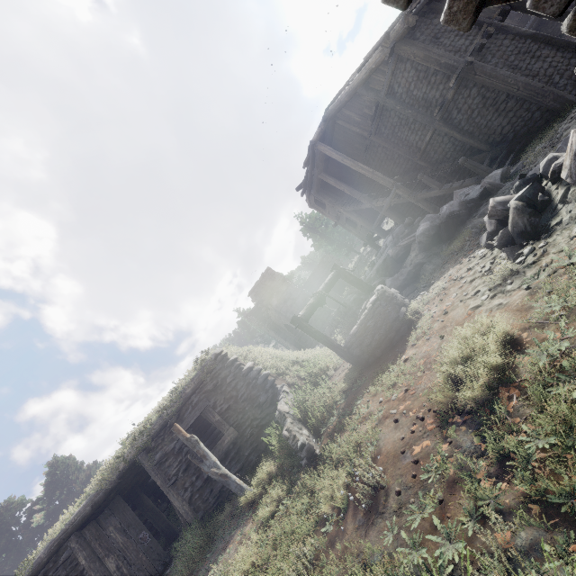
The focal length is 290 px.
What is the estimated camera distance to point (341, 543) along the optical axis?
2.97m

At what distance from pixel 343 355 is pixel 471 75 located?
1234 cm

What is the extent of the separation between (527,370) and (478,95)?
44.9ft

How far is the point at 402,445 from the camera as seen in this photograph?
330cm

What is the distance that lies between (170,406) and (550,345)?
8.40 m

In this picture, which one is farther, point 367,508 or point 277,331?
point 277,331

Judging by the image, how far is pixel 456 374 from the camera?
3.16 m

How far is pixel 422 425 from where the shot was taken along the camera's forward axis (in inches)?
129

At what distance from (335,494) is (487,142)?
15490 millimetres

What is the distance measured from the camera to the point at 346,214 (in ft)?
67.8

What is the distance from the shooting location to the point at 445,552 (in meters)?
2.06

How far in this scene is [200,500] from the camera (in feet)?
24.5

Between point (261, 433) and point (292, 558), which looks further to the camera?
point (261, 433)

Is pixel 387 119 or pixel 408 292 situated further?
pixel 387 119

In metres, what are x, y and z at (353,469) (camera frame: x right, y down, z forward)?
(0.81, 2.26, 3.59)

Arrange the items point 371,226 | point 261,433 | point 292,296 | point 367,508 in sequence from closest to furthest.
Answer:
point 367,508 < point 261,433 < point 371,226 < point 292,296

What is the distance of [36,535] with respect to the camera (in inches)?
1265

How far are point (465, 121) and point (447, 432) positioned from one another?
14.7 m

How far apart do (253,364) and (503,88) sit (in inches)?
537

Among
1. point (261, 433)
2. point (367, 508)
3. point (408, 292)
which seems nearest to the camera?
point (367, 508)

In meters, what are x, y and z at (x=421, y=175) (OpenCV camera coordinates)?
(6.52, -5.46, 14.04)

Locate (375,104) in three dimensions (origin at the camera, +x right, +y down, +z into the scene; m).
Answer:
(4.41, -9.20, 14.47)

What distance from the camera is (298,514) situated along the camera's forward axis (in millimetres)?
3732
